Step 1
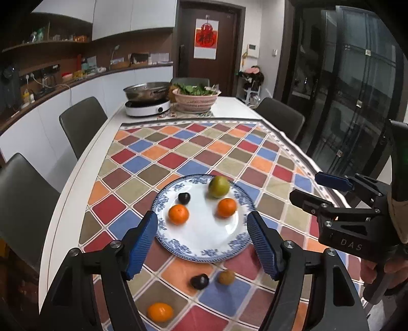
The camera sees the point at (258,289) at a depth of 8.0 inches.
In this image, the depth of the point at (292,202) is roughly 6.1 inches.
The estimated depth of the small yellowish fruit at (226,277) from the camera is 8.0 inches.
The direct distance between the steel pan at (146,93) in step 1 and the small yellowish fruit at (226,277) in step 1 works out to 29.8 inches.
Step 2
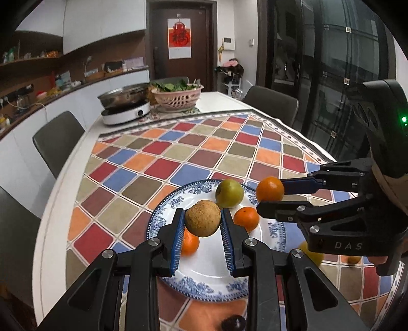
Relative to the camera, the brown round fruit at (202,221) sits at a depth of 4.0 inches.
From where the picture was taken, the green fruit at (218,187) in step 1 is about 13.0 inches away.
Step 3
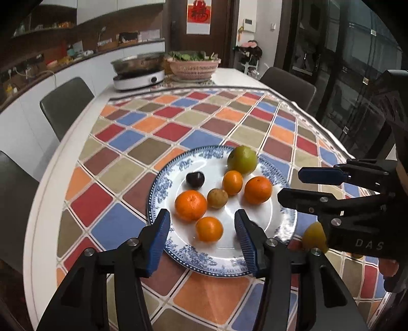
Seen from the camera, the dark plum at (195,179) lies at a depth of 8.8 inches.
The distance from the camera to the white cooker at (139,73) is 20.8 inches.
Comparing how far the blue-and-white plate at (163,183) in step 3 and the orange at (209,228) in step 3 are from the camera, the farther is the blue-and-white plate.
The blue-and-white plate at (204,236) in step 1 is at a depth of 11.0 inches.
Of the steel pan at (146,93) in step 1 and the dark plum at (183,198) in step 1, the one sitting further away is the steel pan.
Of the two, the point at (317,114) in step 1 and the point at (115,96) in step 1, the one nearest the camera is the point at (317,114) in step 1.
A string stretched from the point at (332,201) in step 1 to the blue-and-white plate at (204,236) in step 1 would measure 16.4 inches.
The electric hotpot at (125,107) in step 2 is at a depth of 22.9 inches.
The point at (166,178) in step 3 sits 9.3 inches from the camera.
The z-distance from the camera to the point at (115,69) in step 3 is 19.8 inches.
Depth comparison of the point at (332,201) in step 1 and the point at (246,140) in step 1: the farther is the point at (246,140) in step 1.
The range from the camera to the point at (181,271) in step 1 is 9.0 inches.
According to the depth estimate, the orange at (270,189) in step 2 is 5.6 inches from the camera.
